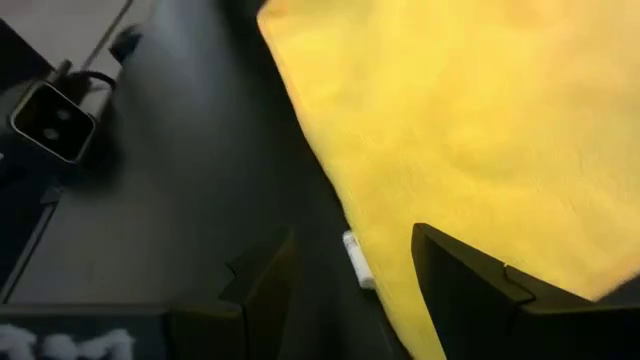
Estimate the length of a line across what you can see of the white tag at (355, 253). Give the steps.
Physical size: about 2.6 cm
Edges: (347, 231), (369, 289)
Apparent size = sqrt((369 - 347)^2 + (289 - 231)^2) = 62 px
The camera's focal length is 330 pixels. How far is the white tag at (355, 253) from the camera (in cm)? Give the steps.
Depth = focal length * physical size / apparent size = 330 * 2.6 / 62 = 13.8 cm
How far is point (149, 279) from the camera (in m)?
0.159
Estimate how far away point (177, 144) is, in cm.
21.1
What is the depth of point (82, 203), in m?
0.200
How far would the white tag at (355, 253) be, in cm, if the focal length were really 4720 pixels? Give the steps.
Depth = focal length * physical size / apparent size = 4720 * 2.6 / 62 = 197.9 cm
